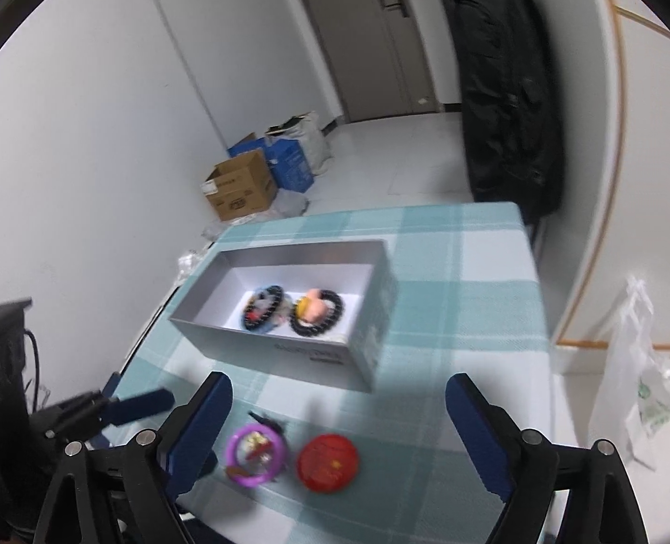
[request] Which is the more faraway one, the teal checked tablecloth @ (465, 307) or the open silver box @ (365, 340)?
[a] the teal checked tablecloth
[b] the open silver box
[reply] [a] the teal checked tablecloth
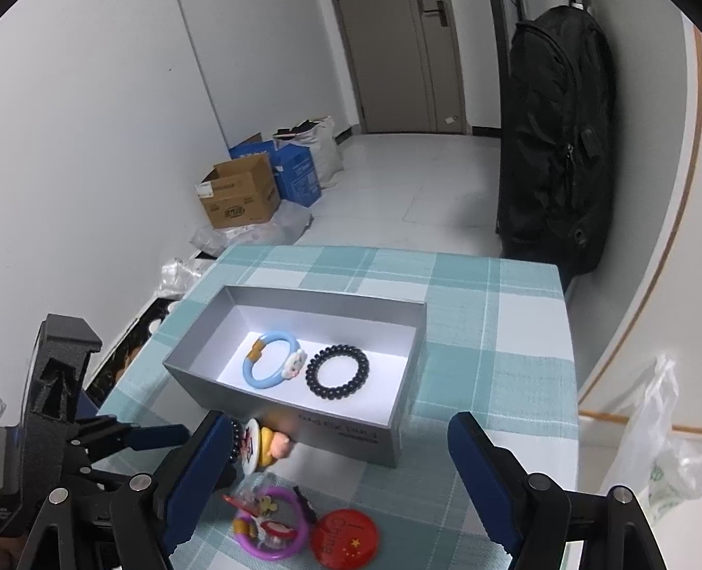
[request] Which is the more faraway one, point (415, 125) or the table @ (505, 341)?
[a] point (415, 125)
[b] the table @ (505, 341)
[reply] [a] point (415, 125)
